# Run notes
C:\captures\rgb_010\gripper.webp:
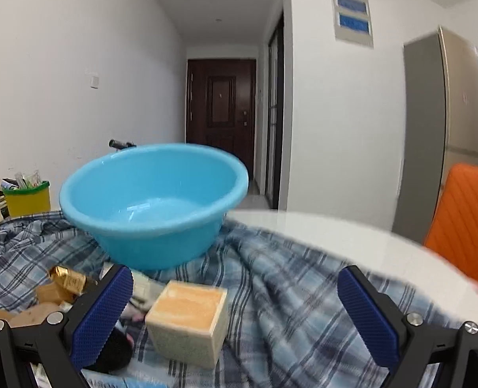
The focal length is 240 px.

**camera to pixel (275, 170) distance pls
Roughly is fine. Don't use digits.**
two hundred seventy-eight centimetres

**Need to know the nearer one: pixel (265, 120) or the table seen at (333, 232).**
the table seen at (333, 232)

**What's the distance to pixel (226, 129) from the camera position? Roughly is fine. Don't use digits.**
four hundred fourteen centimetres

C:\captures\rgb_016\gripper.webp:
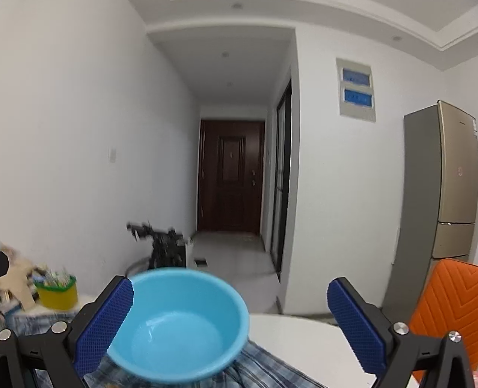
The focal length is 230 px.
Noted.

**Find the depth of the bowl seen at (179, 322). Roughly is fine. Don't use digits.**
forty-nine centimetres

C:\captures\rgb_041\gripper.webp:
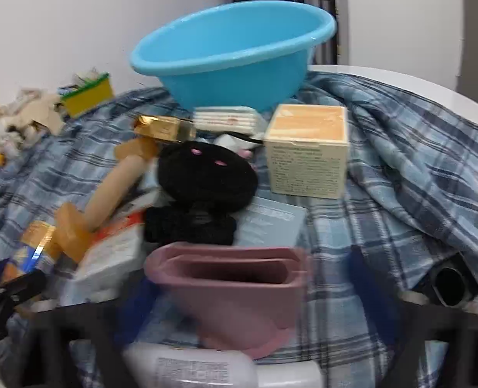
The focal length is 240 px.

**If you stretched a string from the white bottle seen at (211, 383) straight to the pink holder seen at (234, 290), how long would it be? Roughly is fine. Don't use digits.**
four centimetres

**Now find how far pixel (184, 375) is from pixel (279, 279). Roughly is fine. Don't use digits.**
six centimetres

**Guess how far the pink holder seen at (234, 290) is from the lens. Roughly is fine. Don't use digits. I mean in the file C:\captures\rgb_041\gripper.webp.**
eight centimetres

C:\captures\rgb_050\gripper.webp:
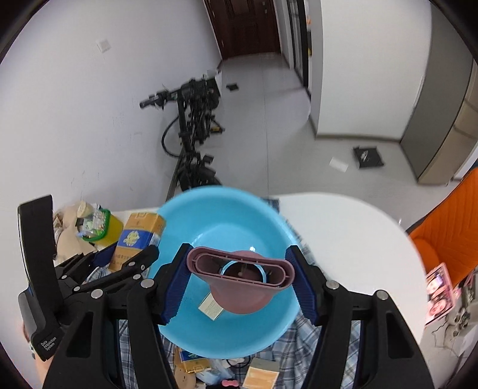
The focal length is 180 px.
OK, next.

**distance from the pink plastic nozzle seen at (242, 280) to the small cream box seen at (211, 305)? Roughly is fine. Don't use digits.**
twenty-eight centimetres

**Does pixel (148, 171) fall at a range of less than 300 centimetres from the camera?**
yep

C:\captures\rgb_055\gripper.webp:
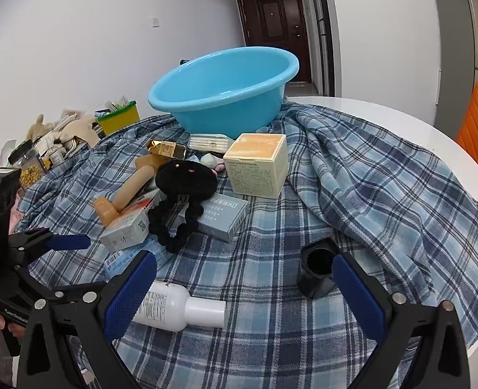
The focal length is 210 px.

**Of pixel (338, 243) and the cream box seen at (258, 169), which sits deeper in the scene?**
the cream box seen at (258, 169)

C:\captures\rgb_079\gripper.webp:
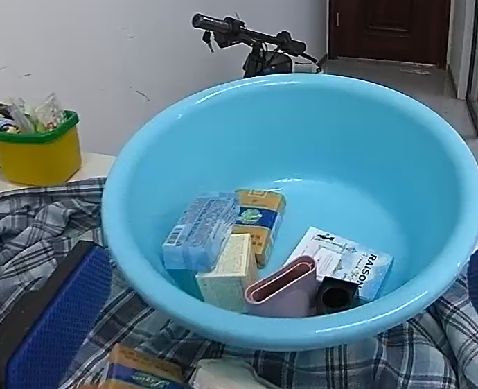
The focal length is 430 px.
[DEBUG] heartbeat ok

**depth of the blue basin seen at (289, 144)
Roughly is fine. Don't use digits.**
forty-six centimetres

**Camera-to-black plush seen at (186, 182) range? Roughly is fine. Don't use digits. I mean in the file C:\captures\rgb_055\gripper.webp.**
twenty centimetres

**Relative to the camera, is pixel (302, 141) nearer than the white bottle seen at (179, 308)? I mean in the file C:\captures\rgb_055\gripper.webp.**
nope

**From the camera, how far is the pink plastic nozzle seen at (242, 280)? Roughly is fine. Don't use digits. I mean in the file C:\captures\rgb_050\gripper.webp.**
nine centimetres

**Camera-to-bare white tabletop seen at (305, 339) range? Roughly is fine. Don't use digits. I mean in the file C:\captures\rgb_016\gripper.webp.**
fifty centimetres

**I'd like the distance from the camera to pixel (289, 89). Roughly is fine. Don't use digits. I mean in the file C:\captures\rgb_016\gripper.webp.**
two hundred thirty-seven centimetres

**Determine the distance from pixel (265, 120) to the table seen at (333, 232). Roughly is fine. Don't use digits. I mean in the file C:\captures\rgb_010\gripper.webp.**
three hundred three centimetres

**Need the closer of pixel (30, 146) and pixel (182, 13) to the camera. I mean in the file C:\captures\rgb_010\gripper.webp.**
pixel (30, 146)

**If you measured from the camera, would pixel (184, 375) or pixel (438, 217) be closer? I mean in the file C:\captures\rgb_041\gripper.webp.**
pixel (184, 375)

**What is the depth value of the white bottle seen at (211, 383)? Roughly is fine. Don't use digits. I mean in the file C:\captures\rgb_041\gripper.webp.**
seven centimetres

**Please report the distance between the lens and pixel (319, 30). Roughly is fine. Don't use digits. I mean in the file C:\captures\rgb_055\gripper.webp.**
two hundred nine centimetres

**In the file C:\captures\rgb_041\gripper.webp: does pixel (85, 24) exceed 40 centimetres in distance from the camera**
yep

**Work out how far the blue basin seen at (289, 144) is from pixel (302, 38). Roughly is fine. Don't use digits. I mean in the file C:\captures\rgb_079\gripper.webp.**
two hundred ninety-two centimetres

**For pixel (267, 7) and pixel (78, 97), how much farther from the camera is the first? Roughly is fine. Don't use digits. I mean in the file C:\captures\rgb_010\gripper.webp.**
one hundred fifteen centimetres

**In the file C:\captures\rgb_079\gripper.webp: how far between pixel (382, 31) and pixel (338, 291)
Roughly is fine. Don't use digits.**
four hundred two centimetres

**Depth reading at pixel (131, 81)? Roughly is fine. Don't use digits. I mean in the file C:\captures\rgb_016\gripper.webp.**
one hundred forty-eight centimetres

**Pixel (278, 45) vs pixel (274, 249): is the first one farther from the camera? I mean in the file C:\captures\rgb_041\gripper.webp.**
yep

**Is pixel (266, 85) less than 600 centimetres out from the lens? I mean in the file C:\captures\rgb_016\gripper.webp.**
yep

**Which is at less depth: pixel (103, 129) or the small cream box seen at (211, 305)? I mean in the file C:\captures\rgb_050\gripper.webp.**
the small cream box seen at (211, 305)

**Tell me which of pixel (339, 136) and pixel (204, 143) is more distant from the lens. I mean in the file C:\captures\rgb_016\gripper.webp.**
pixel (204, 143)

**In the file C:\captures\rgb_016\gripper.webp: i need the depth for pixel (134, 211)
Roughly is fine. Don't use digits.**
one hundred seventy-four centimetres

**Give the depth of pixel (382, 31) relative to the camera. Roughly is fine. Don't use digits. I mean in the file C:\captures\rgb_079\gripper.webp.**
three hundred seventy-six centimetres

